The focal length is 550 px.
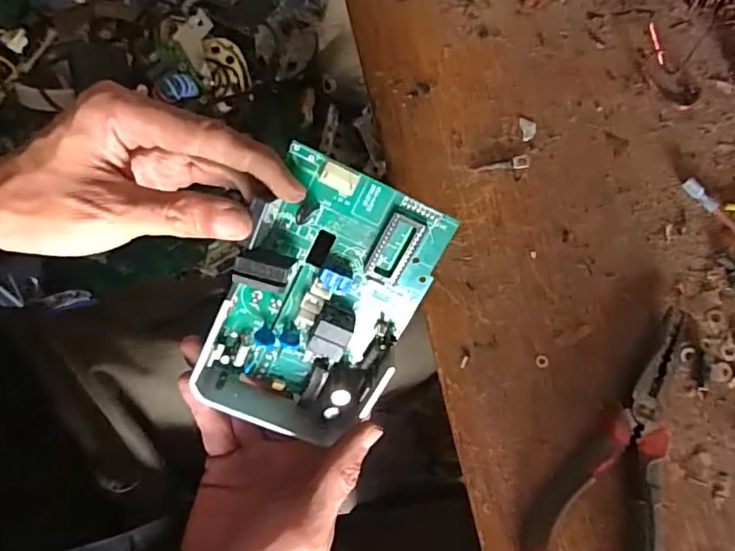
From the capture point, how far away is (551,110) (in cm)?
33.4

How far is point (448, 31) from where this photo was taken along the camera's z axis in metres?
0.35

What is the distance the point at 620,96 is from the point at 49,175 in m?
0.32

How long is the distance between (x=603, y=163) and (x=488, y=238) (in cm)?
8.6

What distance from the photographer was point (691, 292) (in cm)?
29.9

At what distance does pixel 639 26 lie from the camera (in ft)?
1.13

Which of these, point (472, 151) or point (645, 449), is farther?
point (472, 151)

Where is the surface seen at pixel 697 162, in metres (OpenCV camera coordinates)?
(0.200, -0.069, 0.321)

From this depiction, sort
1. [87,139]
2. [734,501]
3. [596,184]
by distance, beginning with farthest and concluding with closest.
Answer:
[596,184] > [734,501] > [87,139]

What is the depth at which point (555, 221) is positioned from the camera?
315mm

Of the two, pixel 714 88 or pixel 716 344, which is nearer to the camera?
pixel 716 344

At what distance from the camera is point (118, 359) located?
1.316ft

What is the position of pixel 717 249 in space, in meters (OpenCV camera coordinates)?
(0.202, -0.015, 0.303)

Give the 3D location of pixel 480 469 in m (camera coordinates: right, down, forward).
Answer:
(0.060, 0.102, 0.281)

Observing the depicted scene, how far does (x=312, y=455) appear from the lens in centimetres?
30.4

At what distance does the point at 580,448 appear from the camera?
0.28 metres

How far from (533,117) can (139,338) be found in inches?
12.44

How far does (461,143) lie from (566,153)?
0.06 meters

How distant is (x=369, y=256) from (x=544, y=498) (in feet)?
0.49

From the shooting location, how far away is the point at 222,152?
242 millimetres

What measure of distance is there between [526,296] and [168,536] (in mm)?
301

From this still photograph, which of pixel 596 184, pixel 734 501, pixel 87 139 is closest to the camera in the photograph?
pixel 87 139
